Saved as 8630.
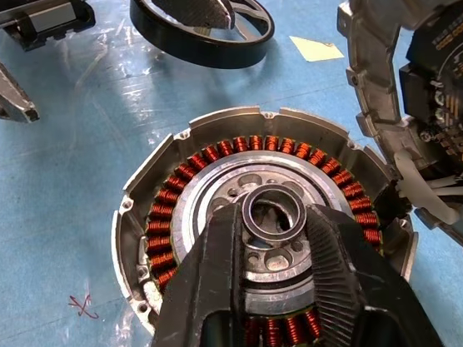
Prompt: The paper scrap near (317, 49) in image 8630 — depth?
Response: About 20.9 cm.

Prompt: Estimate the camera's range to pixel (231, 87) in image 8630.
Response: About 18.5 cm.

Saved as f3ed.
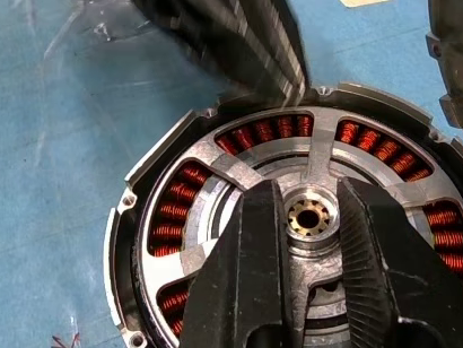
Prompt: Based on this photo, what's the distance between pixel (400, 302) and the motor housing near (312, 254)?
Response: About 3.7 cm.

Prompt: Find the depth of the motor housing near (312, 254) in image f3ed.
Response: About 9.8 cm.

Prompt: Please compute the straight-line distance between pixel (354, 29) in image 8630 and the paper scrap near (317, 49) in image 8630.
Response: About 13.7 cm.

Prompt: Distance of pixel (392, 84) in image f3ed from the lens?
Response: About 17.1 cm.

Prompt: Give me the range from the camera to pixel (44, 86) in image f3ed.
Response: About 17.6 cm.

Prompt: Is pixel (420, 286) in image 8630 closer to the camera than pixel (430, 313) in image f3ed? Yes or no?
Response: No.

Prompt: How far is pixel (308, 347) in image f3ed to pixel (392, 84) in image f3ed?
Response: About 11.7 cm.

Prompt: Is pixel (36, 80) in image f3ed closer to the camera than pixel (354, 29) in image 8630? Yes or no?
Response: No.

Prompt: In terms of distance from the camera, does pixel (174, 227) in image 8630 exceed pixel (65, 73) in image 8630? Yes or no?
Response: No.

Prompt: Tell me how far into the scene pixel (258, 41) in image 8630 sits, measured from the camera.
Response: About 18.3 cm.

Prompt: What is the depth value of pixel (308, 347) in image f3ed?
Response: About 9.0 cm.

